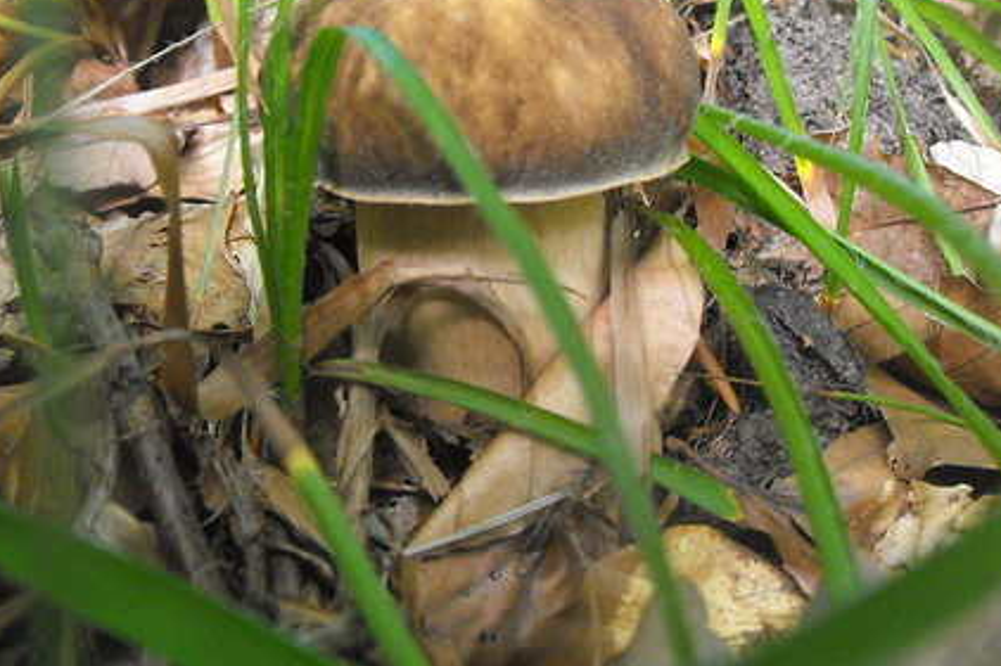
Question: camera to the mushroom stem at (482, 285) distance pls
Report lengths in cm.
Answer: 21.4

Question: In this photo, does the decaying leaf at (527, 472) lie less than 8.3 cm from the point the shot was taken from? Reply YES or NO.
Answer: NO

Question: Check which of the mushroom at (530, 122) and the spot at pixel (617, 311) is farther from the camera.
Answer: spot at pixel (617, 311)

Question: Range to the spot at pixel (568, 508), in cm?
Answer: 20.4

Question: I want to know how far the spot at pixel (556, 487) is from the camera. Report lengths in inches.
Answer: 8.1

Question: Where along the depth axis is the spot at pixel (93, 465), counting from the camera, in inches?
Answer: 7.0

